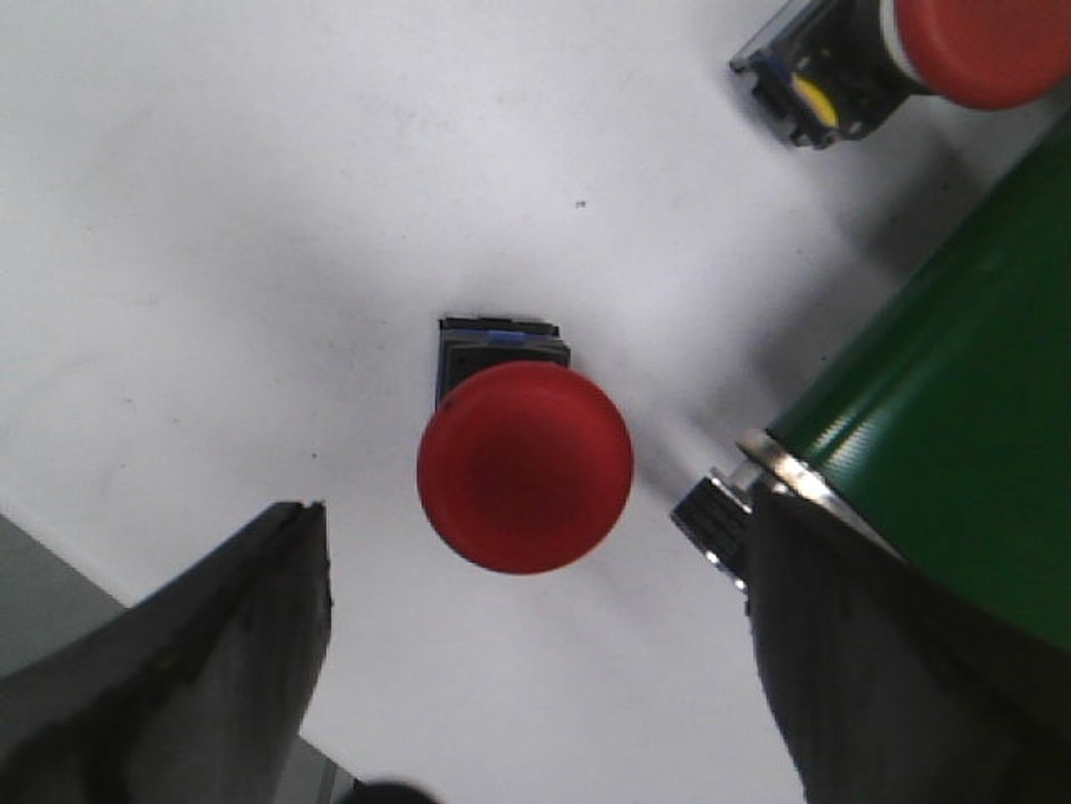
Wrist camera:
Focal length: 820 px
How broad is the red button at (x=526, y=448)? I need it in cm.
3.8

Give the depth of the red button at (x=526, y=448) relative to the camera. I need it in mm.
144

